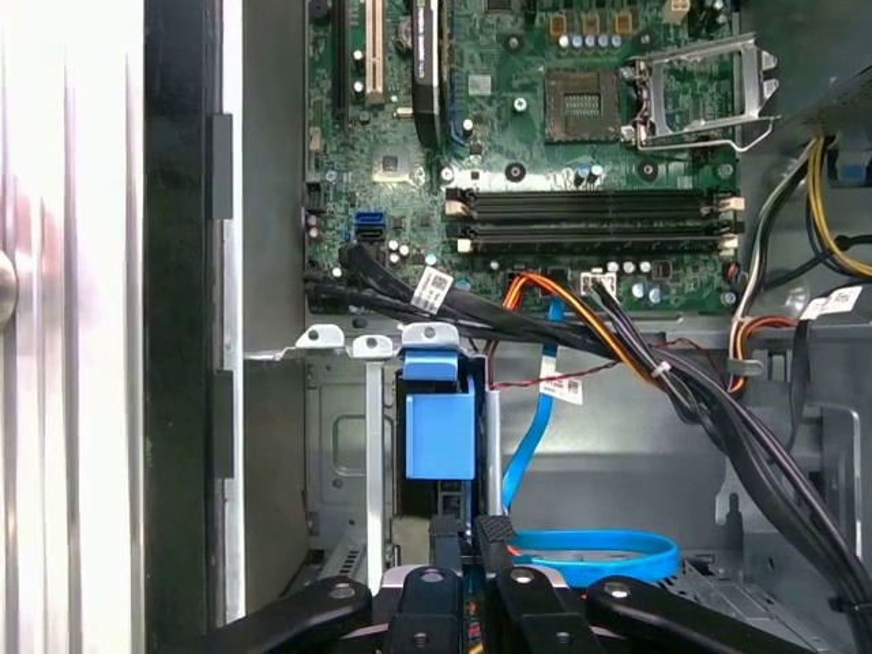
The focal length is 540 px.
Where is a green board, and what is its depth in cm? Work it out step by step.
Position in the image: (504, 57)
Endpoints: (308, 151), (733, 157)
Size in the image = √((733 − 308)² + (157 − 151)²) = 425 px
True size ≈ 24.0 cm
Distance from the camera = focal length × true size / size in the image = 540 × 24.0 / 425 = 30.5 cm
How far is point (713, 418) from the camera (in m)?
0.237
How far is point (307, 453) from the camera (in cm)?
32.3
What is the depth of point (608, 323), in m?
0.260
